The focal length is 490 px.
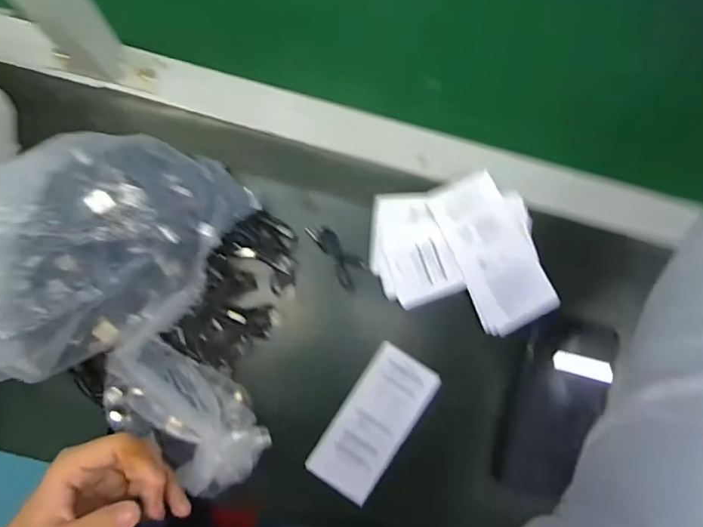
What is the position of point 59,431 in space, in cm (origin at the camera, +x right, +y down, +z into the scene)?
(-25.3, 14.5, 41.8)

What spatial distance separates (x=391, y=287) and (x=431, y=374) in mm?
81

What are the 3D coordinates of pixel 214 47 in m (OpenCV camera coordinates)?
(-0.204, -0.323, 0.717)

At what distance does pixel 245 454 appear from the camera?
0.332m

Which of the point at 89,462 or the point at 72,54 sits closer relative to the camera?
the point at 89,462

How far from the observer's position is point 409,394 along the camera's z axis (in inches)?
16.09

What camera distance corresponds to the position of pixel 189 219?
1.078 ft

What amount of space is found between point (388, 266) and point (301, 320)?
0.911ft

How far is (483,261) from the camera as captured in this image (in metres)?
0.405

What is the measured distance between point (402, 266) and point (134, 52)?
0.290 m

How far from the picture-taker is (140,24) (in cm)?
64.4

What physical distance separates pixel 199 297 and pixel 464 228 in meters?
0.216

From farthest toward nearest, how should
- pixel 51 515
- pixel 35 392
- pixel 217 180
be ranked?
pixel 35 392 → pixel 217 180 → pixel 51 515

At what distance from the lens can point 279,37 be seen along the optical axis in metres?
0.744

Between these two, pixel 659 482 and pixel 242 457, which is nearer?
pixel 659 482

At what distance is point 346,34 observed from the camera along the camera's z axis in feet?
2.497

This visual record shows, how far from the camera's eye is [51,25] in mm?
333

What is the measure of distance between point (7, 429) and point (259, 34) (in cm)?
61.0

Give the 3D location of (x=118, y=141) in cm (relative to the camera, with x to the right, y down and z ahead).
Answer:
(-15.0, -7.9, 30.9)

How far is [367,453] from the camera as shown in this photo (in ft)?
1.322

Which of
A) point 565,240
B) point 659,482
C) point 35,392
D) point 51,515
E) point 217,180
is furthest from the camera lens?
point 565,240

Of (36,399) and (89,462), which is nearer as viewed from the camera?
(89,462)

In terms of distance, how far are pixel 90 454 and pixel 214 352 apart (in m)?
0.103
